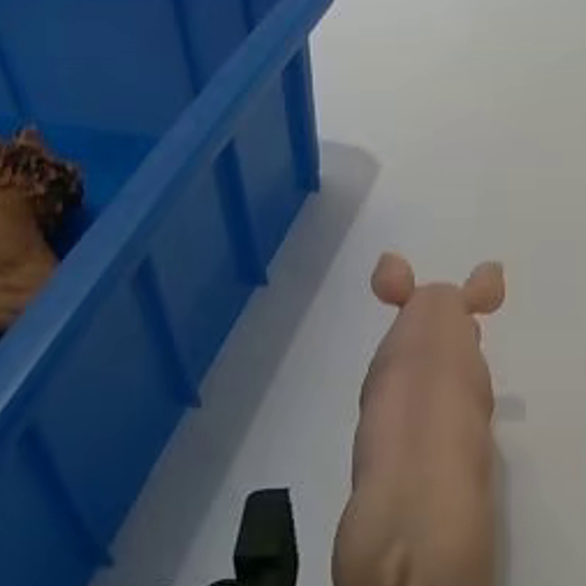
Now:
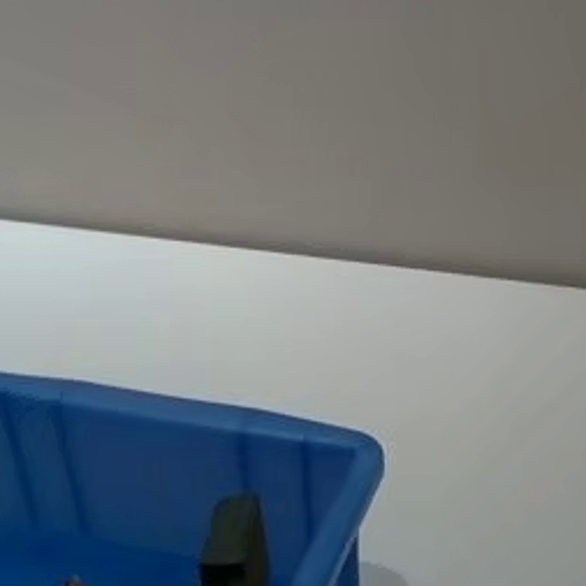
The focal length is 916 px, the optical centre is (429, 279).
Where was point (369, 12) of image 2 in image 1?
out of view
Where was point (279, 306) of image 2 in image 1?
out of view
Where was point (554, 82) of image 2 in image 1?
out of view
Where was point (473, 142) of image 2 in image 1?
out of view
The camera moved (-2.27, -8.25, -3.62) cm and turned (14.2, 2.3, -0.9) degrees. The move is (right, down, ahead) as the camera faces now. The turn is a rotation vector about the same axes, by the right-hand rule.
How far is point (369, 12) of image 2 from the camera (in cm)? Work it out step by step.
In image 1: out of view, so can't triangulate
Estimated depth ≈ 52.1 cm
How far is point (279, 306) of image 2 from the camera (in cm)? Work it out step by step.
In image 1: out of view, so can't triangulate
Estimated depth ≈ 53.9 cm
